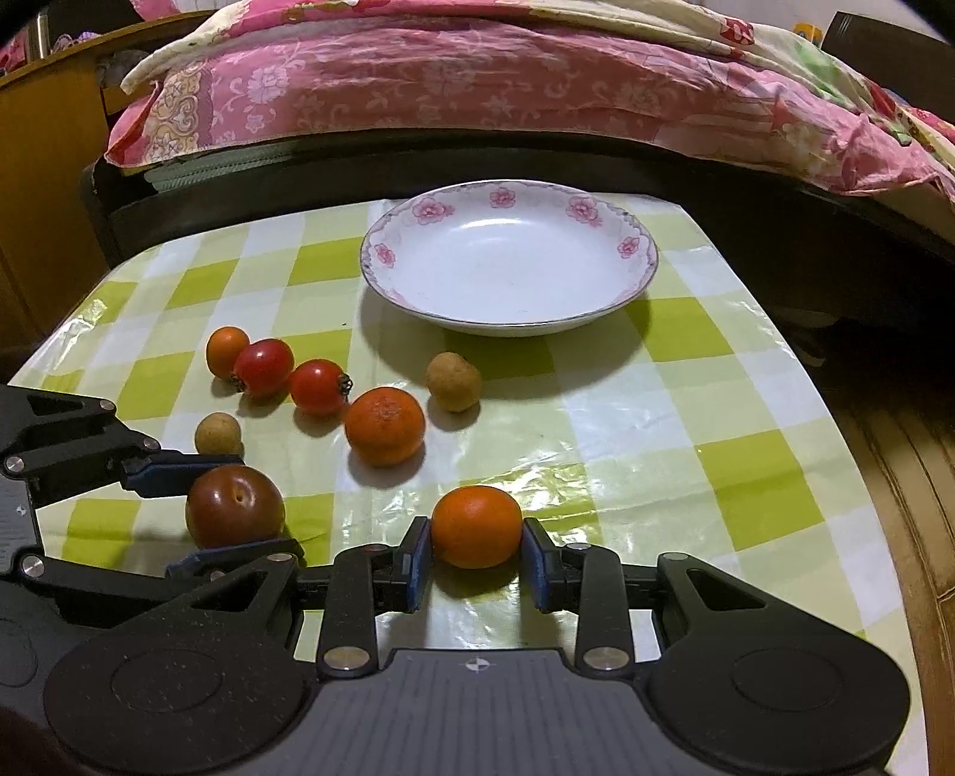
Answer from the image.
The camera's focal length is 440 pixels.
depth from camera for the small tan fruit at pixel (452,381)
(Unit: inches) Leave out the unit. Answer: 7.9
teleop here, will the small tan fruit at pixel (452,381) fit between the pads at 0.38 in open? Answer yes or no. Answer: no
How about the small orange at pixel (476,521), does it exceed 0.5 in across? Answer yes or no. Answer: yes
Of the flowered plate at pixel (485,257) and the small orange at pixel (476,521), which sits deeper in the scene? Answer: flowered plate
